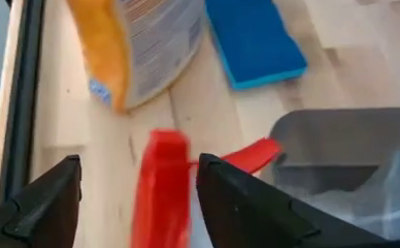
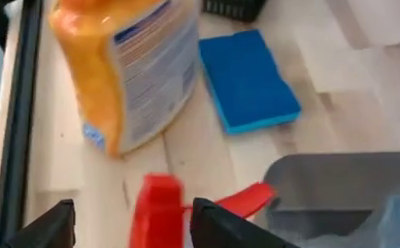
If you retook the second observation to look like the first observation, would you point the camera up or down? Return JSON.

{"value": "down"}

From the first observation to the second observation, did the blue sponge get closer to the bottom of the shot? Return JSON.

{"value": "yes"}

